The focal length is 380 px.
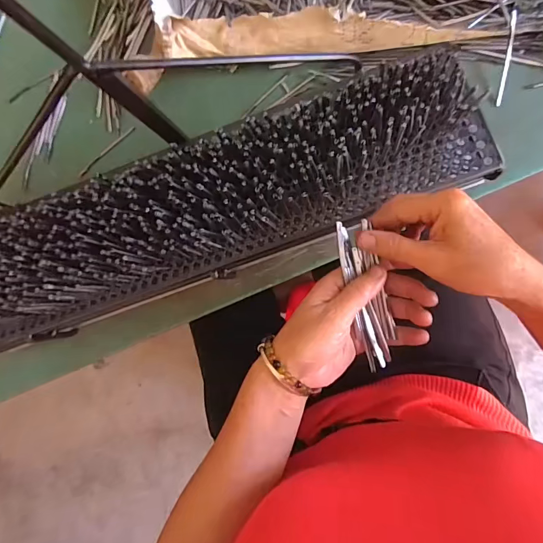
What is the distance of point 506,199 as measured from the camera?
980 mm

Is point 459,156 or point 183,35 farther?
point 183,35

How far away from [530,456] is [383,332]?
123 millimetres

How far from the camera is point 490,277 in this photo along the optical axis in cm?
25.7

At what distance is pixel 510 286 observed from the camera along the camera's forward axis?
253 millimetres

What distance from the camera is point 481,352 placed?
17.98 inches

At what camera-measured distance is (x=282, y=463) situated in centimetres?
34.0

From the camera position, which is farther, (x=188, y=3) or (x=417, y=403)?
(x=188, y=3)

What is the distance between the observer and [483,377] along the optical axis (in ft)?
1.46

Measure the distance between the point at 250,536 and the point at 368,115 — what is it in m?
0.34

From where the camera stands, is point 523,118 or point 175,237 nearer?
point 175,237

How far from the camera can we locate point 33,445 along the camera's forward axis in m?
1.20

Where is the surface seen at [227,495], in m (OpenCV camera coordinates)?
(-0.034, 0.175, 0.331)

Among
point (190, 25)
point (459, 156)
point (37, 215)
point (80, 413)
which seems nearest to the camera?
point (459, 156)

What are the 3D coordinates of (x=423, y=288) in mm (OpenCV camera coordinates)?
(122, 11, 299)

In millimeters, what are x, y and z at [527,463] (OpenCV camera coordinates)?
(166, 121, 255)

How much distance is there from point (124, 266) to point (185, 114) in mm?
236

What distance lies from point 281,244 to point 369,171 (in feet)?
0.38

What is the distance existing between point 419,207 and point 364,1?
1.046ft

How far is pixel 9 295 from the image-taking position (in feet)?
1.26

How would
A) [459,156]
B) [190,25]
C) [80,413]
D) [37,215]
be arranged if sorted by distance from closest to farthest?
[459,156] → [37,215] → [190,25] → [80,413]

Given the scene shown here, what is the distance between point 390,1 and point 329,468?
50.9cm

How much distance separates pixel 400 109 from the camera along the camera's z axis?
312mm
